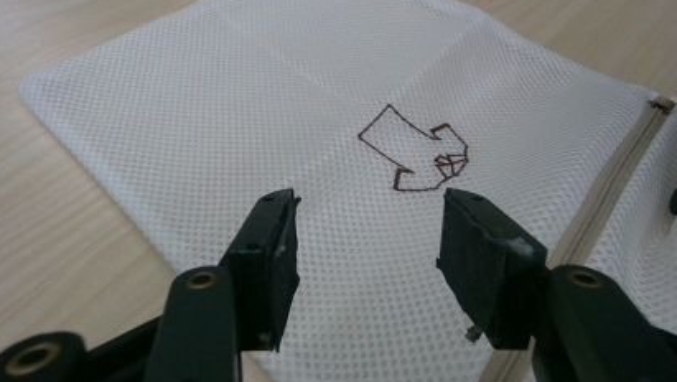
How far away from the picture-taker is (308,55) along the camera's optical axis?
0.259 metres

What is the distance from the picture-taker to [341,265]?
17.7 cm

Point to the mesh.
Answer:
[322, 158]

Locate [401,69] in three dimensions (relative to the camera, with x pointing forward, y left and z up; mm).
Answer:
(255, -45, 86)

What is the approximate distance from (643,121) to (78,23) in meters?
0.406

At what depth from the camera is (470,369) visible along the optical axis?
0.153 meters

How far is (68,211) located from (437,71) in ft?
0.795

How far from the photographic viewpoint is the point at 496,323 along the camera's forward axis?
7.4 centimetres

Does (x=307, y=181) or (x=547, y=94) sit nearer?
(x=307, y=181)

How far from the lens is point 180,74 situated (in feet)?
0.800

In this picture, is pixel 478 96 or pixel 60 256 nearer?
pixel 60 256

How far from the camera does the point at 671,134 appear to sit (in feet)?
0.745

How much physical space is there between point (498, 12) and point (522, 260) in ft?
0.991

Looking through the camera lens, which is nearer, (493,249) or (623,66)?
(493,249)

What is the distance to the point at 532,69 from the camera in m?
0.259

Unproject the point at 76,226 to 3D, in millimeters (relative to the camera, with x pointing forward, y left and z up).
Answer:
(183, 134, -18)

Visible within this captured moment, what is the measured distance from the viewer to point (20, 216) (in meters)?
0.184

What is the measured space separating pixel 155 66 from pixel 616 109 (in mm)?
315
